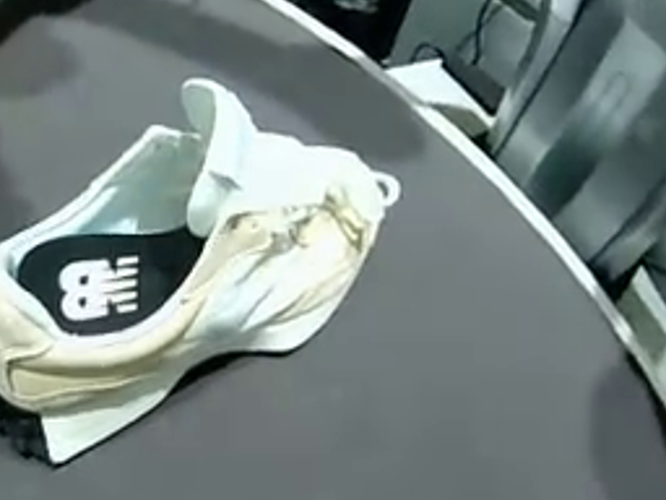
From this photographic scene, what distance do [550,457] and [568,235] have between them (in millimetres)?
514

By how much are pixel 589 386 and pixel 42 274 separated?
0.420m

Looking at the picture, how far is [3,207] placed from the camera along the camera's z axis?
0.335m

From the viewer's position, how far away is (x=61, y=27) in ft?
1.654

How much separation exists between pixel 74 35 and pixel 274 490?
47.7 centimetres

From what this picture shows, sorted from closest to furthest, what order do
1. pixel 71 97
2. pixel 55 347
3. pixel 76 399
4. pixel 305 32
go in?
pixel 55 347 → pixel 76 399 → pixel 71 97 → pixel 305 32

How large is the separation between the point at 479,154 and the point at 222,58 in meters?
0.280

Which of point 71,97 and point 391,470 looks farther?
point 71,97

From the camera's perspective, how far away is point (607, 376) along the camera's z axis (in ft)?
1.467

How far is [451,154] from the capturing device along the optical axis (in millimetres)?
553

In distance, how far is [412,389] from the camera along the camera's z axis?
13.97 inches

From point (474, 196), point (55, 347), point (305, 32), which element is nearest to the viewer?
point (55, 347)

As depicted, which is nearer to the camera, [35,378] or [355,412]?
[35,378]

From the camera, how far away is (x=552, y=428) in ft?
1.260

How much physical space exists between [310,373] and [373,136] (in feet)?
0.878

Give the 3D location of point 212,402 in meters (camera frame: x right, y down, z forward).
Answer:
(-0.068, 0.086, 0.298)

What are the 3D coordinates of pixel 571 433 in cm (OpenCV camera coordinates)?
(19.6, 12.5, 38.9)

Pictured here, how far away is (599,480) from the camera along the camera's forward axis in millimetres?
375

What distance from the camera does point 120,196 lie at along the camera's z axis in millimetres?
255

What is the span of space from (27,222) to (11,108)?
141 millimetres

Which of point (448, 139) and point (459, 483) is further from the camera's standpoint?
point (448, 139)

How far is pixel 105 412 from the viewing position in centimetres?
24.9

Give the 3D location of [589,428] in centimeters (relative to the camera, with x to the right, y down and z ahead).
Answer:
(21.9, 12.5, 40.1)
